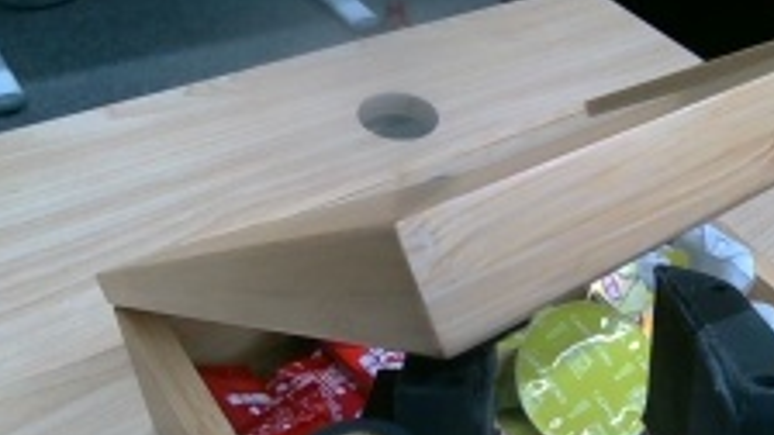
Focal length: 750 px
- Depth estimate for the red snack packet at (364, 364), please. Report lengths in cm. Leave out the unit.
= 25.3
